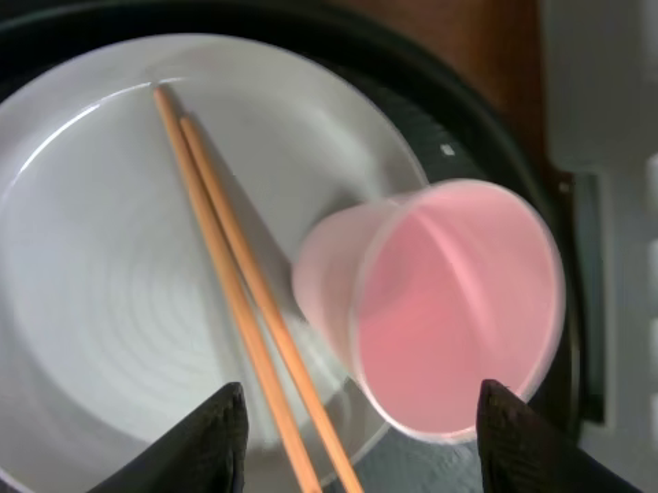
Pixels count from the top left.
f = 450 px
remaining fingertip advance to the white plate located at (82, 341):
6.8 cm
